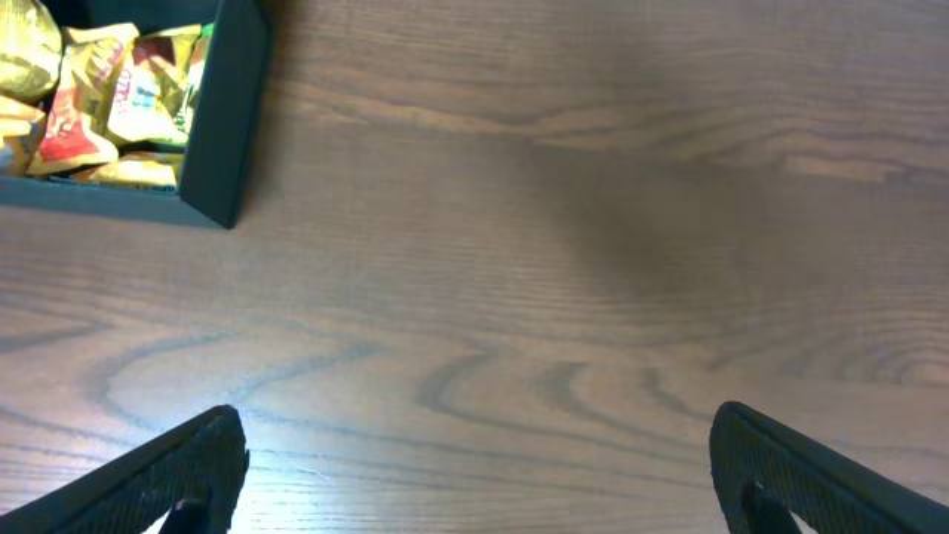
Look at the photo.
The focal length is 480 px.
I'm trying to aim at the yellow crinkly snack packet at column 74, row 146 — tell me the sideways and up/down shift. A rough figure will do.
0.28 m left and 0.01 m up.
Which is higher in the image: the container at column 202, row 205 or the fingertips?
The container at column 202, row 205.
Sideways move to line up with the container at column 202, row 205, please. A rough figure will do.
0.18 m left.
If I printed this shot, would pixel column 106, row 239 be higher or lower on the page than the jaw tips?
Higher.
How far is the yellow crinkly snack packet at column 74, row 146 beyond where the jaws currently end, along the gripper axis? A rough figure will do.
0.26 m.
